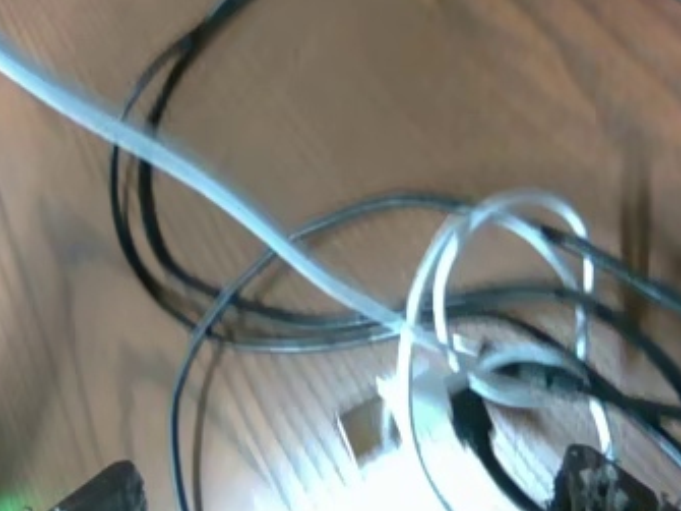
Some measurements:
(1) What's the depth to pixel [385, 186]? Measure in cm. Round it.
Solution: 26 centimetres.
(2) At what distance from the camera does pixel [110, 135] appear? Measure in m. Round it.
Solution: 0.35 metres.
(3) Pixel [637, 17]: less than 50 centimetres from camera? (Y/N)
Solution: Y.
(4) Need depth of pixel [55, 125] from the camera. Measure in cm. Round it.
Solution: 40 centimetres.
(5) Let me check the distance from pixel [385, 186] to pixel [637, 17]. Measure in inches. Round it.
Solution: 4 inches.
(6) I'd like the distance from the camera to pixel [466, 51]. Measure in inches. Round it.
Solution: 10 inches.
